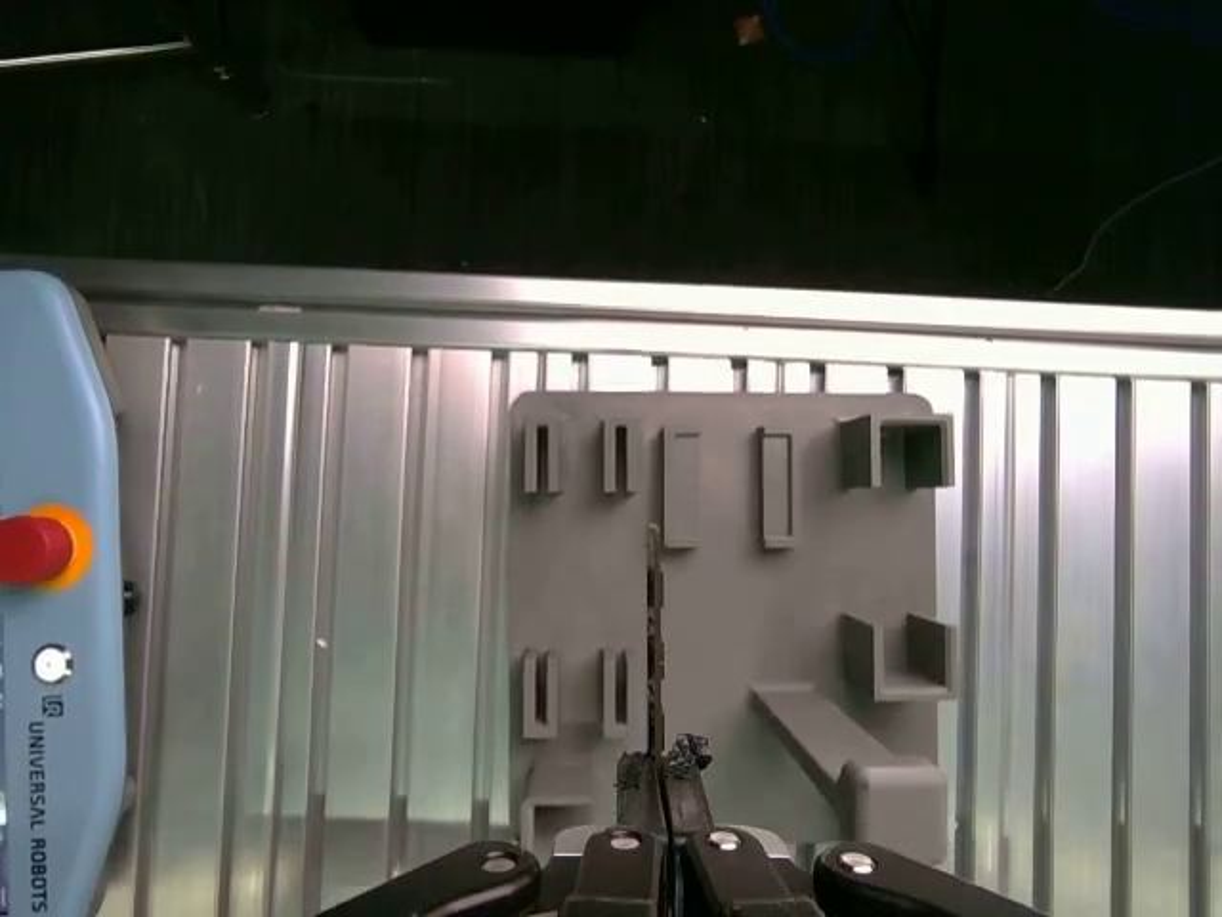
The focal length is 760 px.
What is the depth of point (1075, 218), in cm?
118.8
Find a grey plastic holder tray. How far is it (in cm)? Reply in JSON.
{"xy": [791, 501], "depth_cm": 35.6}
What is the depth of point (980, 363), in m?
0.380
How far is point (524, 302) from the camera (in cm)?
37.3
